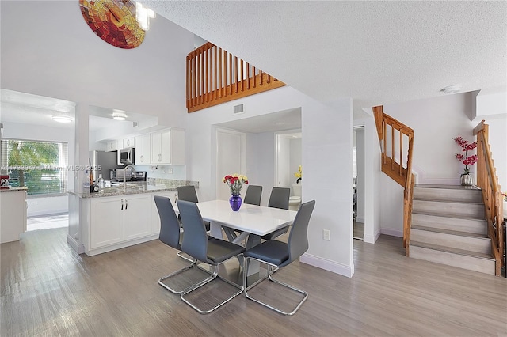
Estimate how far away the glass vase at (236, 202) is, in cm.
284.8
